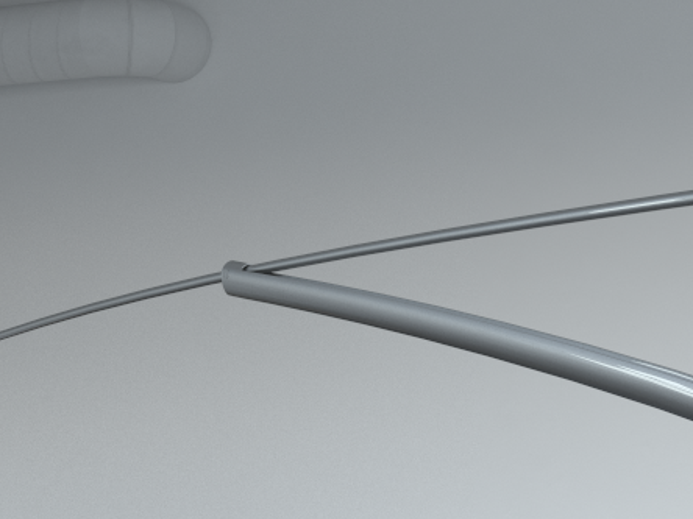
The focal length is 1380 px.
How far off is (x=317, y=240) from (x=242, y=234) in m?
0.31

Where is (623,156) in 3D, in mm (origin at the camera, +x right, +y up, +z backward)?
(1011, 377, -5154)

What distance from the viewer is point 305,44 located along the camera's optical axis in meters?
5.47

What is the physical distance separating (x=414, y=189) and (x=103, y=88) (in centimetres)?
138

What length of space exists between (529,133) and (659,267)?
686 millimetres

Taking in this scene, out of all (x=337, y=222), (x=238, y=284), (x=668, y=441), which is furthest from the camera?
(x=337, y=222)

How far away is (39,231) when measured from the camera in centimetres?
572

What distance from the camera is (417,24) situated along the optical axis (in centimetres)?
537

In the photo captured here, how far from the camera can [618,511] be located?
5.10 meters

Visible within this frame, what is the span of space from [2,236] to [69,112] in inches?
23.5

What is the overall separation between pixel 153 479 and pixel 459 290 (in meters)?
1.46

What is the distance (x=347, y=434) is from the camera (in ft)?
17.6

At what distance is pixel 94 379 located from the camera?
5.63 meters

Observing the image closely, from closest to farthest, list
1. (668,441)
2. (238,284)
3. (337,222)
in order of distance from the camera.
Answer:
1. (238,284)
2. (668,441)
3. (337,222)

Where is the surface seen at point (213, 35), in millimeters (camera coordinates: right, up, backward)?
(-540, 908, -5573)

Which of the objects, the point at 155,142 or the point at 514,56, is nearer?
the point at 514,56

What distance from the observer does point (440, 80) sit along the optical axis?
5.34m

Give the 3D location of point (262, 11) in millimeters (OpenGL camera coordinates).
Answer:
(-335, 991, -5527)

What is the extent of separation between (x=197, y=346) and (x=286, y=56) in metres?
1.21

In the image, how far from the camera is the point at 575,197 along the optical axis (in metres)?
5.19

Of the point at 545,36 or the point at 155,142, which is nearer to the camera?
the point at 545,36

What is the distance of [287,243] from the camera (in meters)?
5.46

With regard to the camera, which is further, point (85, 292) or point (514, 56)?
point (85, 292)
